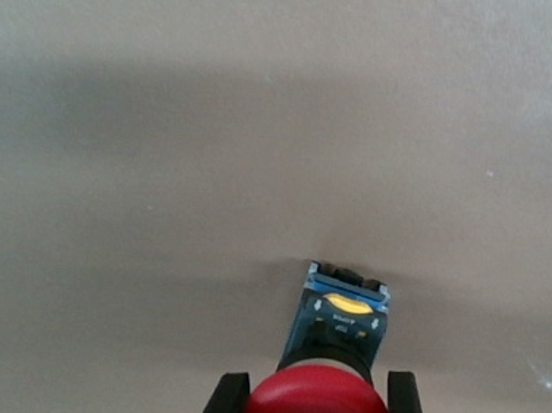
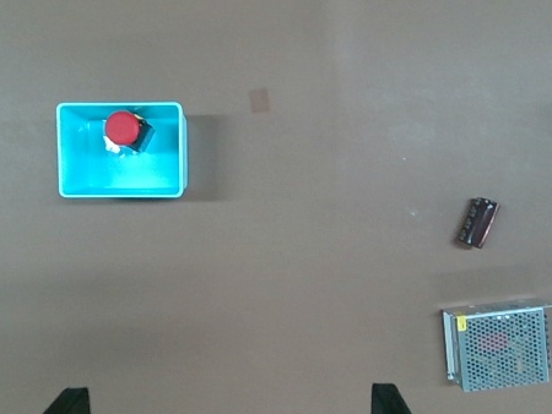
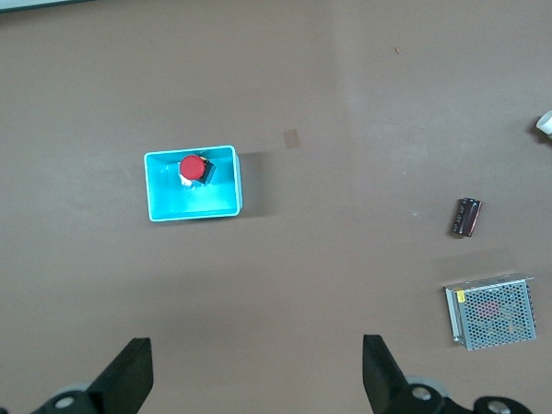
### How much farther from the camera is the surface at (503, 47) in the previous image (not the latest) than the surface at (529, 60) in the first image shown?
42.5 cm

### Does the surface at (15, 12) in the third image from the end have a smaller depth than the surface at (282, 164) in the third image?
Yes

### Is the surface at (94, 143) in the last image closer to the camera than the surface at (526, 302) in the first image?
No

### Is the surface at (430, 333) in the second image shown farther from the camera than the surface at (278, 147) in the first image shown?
Yes

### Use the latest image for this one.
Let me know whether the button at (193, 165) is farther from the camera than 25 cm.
Yes

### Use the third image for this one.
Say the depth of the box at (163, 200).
60.7 cm

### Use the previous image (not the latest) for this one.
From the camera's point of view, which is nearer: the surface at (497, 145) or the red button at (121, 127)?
The red button at (121, 127)

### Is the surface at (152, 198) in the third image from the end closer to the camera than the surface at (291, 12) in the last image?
Yes

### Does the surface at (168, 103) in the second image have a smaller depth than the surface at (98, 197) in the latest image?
Yes

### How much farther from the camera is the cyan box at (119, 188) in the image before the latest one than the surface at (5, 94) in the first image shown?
39.4 cm

